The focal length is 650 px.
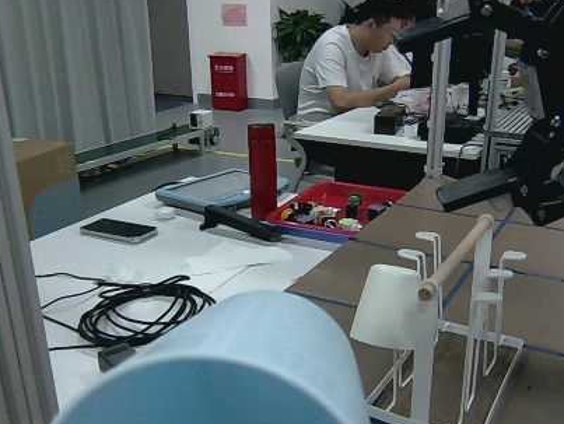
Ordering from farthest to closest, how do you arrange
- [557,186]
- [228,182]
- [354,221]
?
1. [228,182]
2. [354,221]
3. [557,186]

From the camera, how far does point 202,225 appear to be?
1.490 meters

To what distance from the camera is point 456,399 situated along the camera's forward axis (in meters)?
0.736

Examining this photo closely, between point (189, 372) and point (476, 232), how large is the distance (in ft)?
2.007

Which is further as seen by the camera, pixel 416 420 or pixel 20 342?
pixel 416 420

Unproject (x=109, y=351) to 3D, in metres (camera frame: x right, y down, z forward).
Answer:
(-0.248, 0.203, 0.950)

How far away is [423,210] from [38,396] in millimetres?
946

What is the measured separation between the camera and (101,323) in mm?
1075

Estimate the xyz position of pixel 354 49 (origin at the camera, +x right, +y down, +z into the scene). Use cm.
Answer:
(33.6, -74.6, 301.1)

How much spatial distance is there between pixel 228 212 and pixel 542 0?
118.8 centimetres

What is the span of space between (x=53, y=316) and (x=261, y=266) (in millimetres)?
388

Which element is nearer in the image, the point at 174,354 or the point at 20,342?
the point at 174,354

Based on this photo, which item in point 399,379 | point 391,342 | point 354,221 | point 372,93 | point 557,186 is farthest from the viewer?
point 372,93

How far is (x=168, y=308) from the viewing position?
1.083m

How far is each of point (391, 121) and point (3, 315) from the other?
1.965 metres

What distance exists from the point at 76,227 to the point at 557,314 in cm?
105.5

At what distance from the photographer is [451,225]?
1.263 metres

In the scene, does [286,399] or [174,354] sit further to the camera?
[286,399]

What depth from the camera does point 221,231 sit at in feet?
4.825

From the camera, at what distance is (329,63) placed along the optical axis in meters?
2.984

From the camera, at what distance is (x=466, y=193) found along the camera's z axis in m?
0.365

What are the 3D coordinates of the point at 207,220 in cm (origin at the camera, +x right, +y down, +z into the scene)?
(-16.7, 2.0, 148.9)

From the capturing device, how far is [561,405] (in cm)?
71.9
